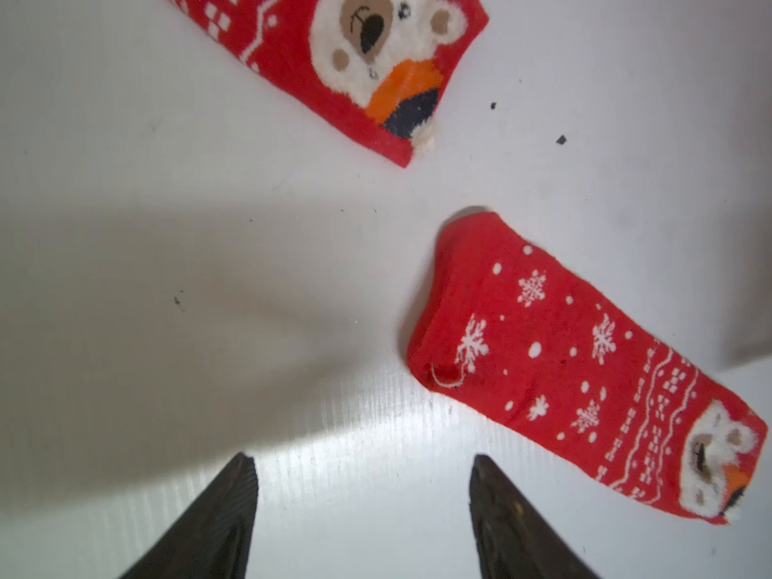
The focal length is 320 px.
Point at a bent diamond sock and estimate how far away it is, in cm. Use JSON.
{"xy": [523, 342], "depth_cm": 15.6}
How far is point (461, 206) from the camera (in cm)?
14.8
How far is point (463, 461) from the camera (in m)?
0.16
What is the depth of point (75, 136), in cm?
10.6
